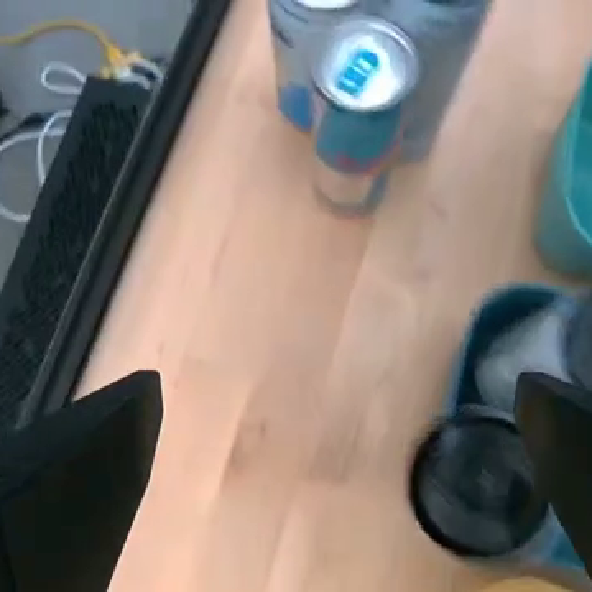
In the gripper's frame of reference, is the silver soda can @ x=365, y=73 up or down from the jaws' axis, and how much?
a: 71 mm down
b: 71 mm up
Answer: b: 71 mm up
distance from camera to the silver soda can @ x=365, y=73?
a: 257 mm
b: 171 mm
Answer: a: 257 mm
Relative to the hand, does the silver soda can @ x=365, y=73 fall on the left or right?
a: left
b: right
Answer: b: right
